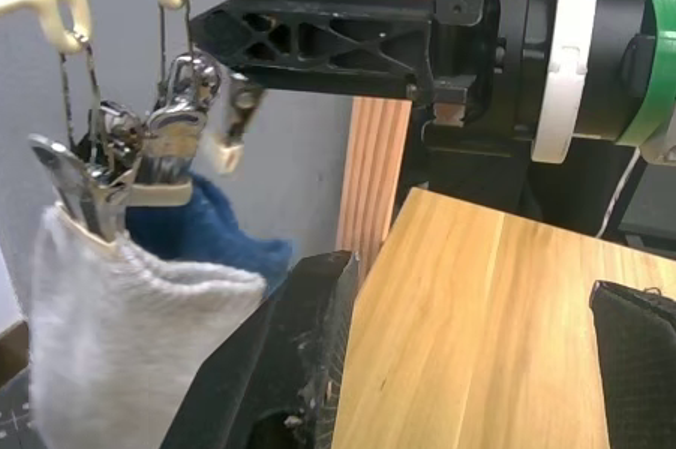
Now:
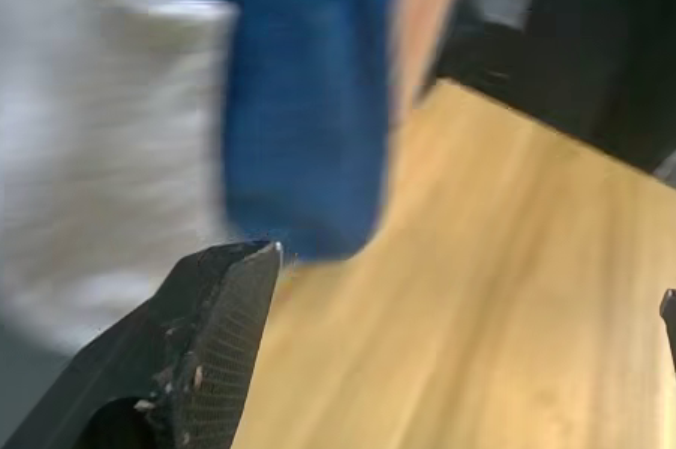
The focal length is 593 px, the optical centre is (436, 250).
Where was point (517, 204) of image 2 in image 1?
[503, 301]
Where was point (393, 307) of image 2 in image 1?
[407, 428]
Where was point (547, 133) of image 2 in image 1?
[518, 224]
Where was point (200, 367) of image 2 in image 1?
on the gripper
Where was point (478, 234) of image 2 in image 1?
[472, 338]
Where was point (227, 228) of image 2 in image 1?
hidden
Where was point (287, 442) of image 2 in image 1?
out of view
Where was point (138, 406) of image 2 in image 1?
on the gripper
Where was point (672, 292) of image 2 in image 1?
on the gripper
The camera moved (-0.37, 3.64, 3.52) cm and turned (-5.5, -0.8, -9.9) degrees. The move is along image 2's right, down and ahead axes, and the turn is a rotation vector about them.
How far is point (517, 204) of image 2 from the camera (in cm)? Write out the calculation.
Same point in image 1: (503, 301)
Lens distortion: small
Corrected for the turn = (503, 301) rotated by (5.5, 0.8, 9.9) degrees = (506, 256)
Parallax in y = 256 - 204 = 52 px
Pixels from centre = 256 - 250 = 6 px
Depth = (focal length · move down - pixels from centre · move ahead) / parallax = (593 · 3.64 - 6 · 3.52) / 52 = (2158.52 - 21.12) / 52 = 2137.4 / 52 = 41.1 cm
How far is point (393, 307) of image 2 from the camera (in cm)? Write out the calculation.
Same point in image 1: (407, 428)
Lens distortion: small
Corrected for the turn = (407, 428) rotated by (5.5, 0.8, 9.9) degrees = (391, 361)
Parallax in y = 361 - 307 = 54 px
Pixels from centre = 361 - 250 = 111 px
Depth = (focal length · move down - pixels from centre · move ahead) / parallax = (593 · 3.64 - 111 · 3.52) / 54 = (2158.52 - 390.72) / 54 = 1767.8 / 54 = 32.7 cm
